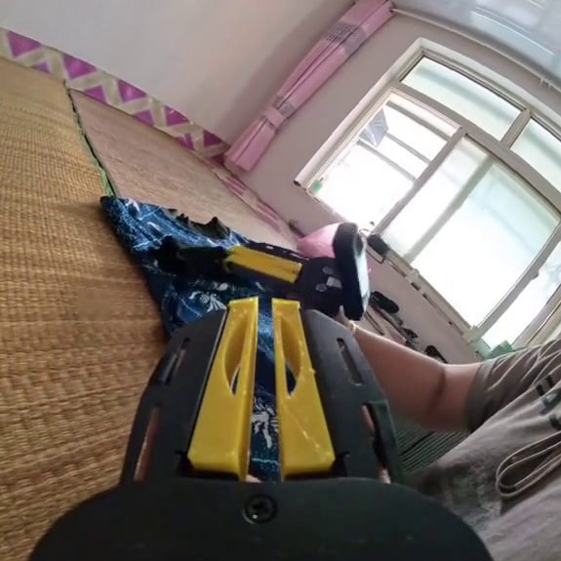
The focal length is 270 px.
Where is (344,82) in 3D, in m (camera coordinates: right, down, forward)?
(0.731, -2.232, 2.613)

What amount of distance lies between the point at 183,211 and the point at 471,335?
2.47 metres

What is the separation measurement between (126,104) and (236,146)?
131.6 cm

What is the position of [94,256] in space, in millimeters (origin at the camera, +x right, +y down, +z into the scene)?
(-330, -48, 421)

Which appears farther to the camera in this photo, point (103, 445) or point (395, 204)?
point (395, 204)

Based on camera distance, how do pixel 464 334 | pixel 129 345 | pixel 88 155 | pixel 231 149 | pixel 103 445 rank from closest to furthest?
pixel 103 445, pixel 129 345, pixel 88 155, pixel 464 334, pixel 231 149

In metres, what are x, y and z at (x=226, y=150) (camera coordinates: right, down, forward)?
(-0.661, -1.632, 3.210)

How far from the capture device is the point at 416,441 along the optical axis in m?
1.91

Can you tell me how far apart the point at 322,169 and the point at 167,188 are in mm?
2221

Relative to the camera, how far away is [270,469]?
29.0 centimetres

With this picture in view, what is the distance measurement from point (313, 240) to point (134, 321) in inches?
63.88

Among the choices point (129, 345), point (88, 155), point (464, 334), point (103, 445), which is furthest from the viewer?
point (464, 334)

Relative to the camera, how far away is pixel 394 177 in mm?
2609

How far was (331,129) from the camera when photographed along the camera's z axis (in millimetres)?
2717

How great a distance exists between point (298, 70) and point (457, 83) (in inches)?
71.46

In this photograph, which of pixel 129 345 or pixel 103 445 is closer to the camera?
pixel 103 445

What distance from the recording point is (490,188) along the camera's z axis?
2.14 m

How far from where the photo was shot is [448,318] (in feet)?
7.31

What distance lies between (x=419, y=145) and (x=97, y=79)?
3144mm

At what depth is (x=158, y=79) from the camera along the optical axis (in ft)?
6.90

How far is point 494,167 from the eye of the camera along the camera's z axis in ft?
6.93

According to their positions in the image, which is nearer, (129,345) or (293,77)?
(129,345)

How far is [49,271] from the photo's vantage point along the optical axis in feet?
1.05
